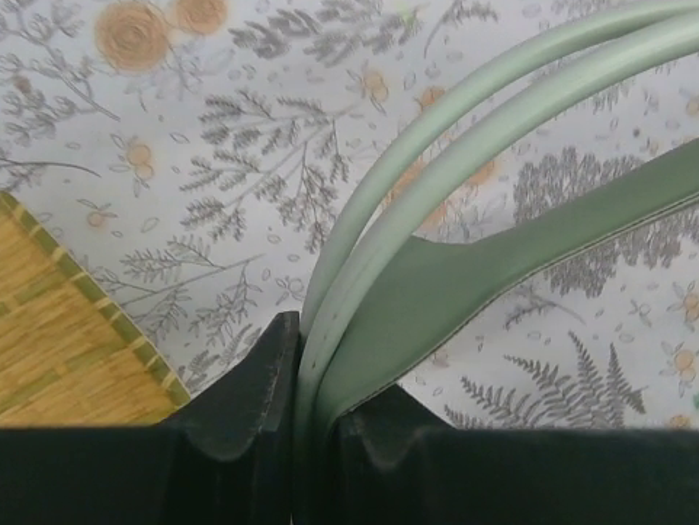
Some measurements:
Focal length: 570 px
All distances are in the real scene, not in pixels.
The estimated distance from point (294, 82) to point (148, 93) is 81 mm.
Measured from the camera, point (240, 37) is 316 mm away.
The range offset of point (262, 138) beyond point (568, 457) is 286 mm.
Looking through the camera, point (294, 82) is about 321 mm away.
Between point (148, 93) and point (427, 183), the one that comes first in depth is point (427, 183).
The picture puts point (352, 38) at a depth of 326 mm.
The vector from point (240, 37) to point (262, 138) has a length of 58 mm.
